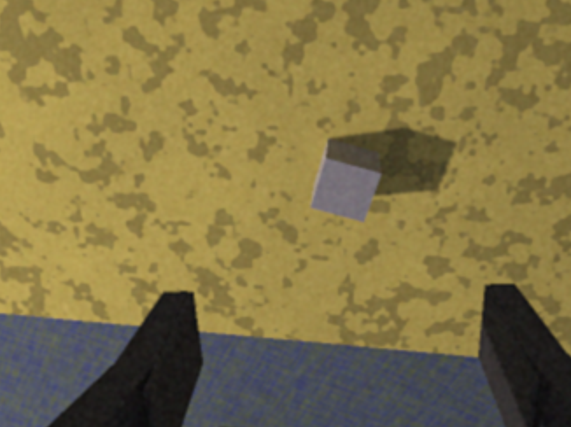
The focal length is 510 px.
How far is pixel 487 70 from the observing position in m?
0.203

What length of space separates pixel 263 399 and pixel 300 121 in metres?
0.170

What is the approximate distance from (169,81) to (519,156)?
158mm

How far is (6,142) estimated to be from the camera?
9.70 inches

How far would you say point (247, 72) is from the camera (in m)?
0.217

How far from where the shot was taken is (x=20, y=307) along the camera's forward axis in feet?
0.960

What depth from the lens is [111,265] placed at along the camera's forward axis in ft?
0.896

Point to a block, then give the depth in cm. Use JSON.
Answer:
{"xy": [345, 181], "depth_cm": 20.9}

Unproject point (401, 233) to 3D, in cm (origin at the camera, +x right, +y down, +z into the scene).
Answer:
(5.7, 1.0, 24.5)

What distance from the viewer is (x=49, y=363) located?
1.020ft

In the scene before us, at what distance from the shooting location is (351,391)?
29.8cm

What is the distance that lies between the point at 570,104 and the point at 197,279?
0.196 m

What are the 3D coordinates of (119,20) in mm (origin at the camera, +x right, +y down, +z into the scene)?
(-68, -80, 213)

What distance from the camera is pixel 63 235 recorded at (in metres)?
0.267
